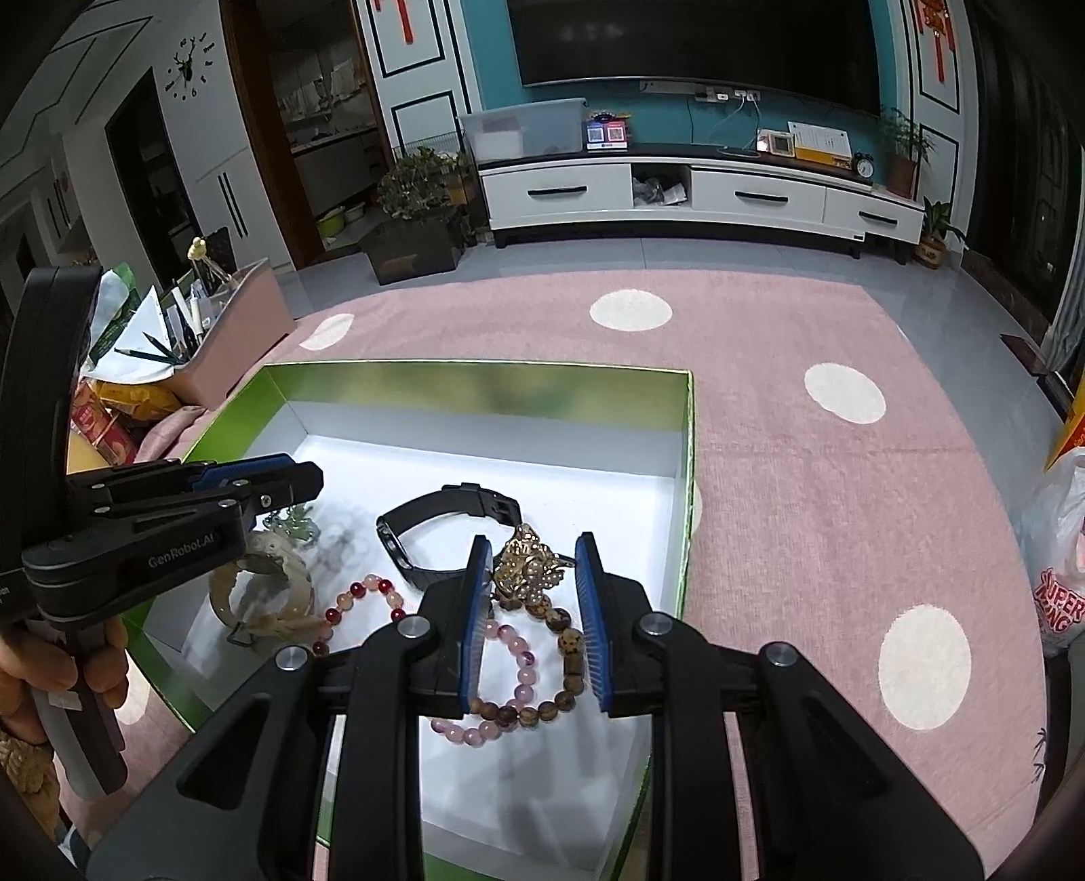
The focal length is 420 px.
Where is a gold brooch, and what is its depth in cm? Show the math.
Location: (529, 567)
Endpoints: (502, 597), (546, 544)
Apparent span = √((546 − 502)² + (597 − 544)²) = 69 px
True span ≈ 2.2 cm
Distance = focal length × true span / apparent span = 420 × 2.2 / 69 = 13.4 cm
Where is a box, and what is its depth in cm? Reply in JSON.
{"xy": [540, 127], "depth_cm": 126.8}
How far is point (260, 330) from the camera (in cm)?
40.8
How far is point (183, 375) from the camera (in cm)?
32.3
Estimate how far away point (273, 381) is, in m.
0.253
